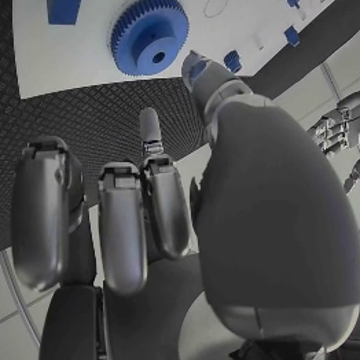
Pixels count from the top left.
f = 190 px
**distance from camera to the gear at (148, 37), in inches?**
The camera is 4.1 inches from the gear at (148, 37).

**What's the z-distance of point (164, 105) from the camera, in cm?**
Around 27.6 centimeters.

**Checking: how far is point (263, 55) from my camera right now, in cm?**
About 28.1 centimeters.

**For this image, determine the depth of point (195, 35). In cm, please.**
Estimated at 15.4 centimeters.

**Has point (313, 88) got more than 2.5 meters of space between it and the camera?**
No

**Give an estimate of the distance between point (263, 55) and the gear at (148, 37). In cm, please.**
It's about 26.7 centimeters.

